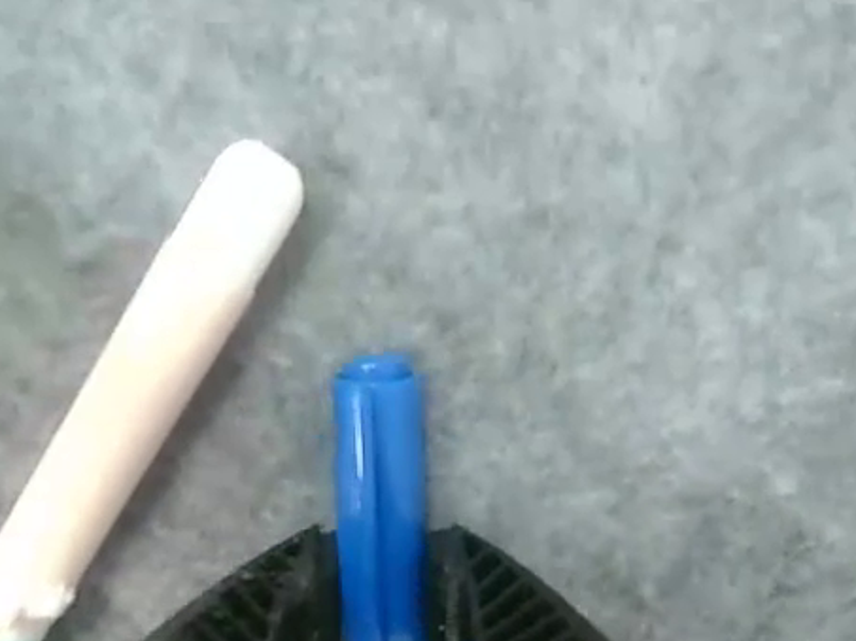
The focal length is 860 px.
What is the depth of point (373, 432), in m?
0.106
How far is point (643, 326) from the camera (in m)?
0.103
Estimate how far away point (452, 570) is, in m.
0.108
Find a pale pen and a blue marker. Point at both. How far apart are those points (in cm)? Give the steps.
Pale pen: pixel (129, 416), depth: about 10.5 cm
Blue marker: pixel (375, 492), depth: about 10.8 cm
Difference across the image: about 3.1 cm
Depth difference = 10.8 - 10.5 = 0.3 cm
Distance = sqrt(difference across the image^2 + depth difference^2) = sqrt(3.1^2 + 0.3^2) = 3.1 cm
